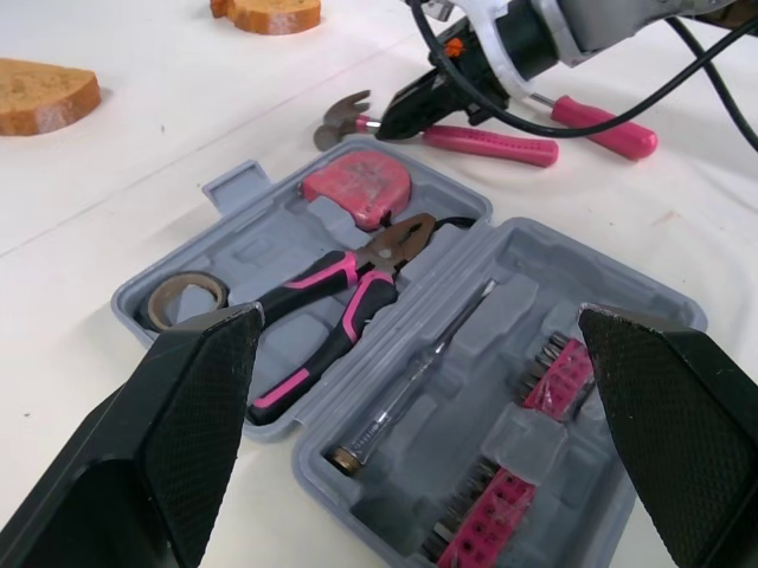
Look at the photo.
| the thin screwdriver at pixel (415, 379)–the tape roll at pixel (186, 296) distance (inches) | 5.0 |
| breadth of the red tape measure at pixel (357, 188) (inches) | 2.3 |
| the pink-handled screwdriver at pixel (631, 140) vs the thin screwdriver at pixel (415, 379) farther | pink-handled screwdriver |
